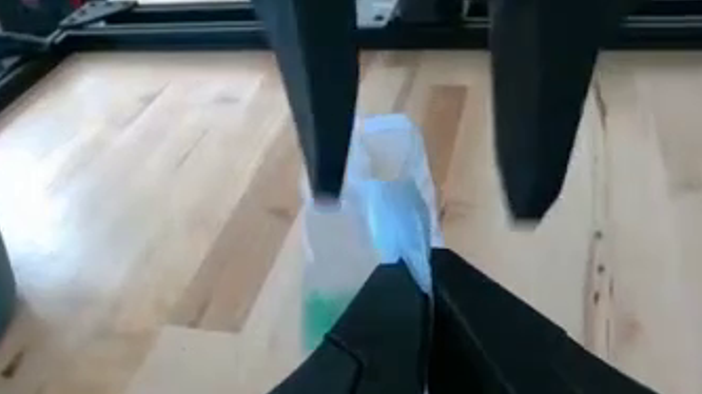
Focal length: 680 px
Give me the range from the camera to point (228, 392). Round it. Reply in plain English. Measured from the camera, point (228, 392) is 34 cm away.
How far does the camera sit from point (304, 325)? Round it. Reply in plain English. From where the picture was taken, point (304, 325) is about 36 cm away.
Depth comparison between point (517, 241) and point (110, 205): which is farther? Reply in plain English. In this photo, of point (517, 241) and point (110, 205), the more distant one is point (110, 205).
